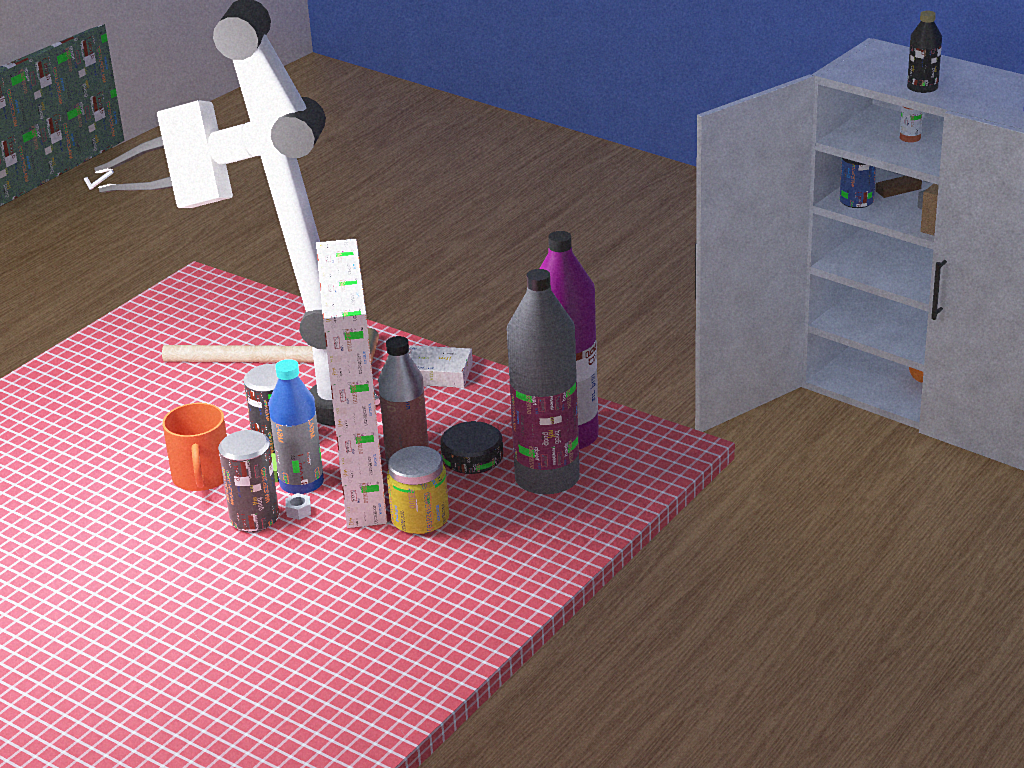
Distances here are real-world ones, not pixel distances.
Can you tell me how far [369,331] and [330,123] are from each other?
298.7 cm

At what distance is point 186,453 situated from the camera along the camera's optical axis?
102.20 inches

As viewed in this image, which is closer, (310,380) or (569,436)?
(569,436)

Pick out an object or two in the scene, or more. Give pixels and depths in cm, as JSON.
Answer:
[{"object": "box", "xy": [442, 365], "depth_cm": 282.0}, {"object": "nut", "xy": [298, 506], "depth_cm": 255.8}]

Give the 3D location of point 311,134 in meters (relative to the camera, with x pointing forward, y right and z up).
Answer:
(2.499, -0.258, 0.322)

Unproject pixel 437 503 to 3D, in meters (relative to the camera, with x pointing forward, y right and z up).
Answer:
(2.502, -0.096, -0.154)

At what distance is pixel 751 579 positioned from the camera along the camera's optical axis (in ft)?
12.709

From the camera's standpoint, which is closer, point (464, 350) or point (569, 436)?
point (569, 436)

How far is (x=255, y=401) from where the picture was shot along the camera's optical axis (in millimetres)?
2628

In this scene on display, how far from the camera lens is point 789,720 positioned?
352.4 centimetres

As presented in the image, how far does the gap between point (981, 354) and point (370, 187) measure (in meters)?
1.994

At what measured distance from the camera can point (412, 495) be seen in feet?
8.146

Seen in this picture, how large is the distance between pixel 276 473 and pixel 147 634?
0.338 m

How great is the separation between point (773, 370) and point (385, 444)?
189.4cm

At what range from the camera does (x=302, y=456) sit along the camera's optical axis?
2.580 meters

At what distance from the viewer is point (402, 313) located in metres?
4.827

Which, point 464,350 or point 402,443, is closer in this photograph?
point 402,443

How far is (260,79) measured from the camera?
248.2 cm
